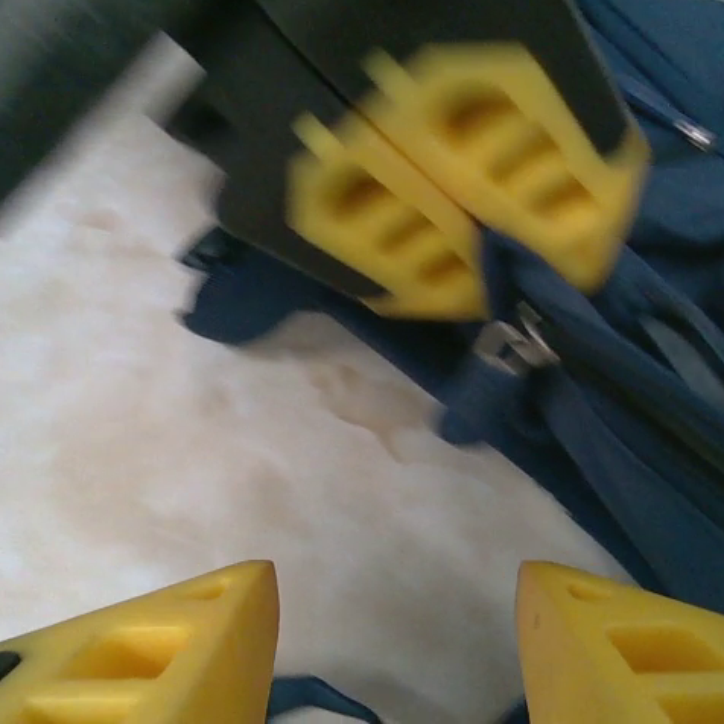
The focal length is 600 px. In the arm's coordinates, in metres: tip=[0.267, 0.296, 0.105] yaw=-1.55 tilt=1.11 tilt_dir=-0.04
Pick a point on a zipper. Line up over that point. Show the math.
Zipper: pixel (517, 341)
Going straight down, the gripper lands at: (360, 695)
Error right in the image ≈ 0.020 m
Error up in the image ≈ 0.042 m
Image right, in the arm's axes = (cos(yaw), sin(yaw)) = (cos(-1.55), sin(-1.55)) = (0.021, -1.000)
Image up, in the arm's axes = (-sin(yaw), cos(yaw)) = (1.000, 0.021)
Move = error right * image right + error up * image up = 0.020 * (0.021, -1.000) + 0.042 * (1.000, 0.021) = (0.042, -0.019) m
Target = tip + move = (0.267, 0.296) + (0.042, -0.019) = (0.309, 0.277) m
Length of the move = sqrt(0.042^2 + (-0.019)^2) = 0.046 m
Already lined up (within 0.02 m)? 0.046 >= 0.02, so no
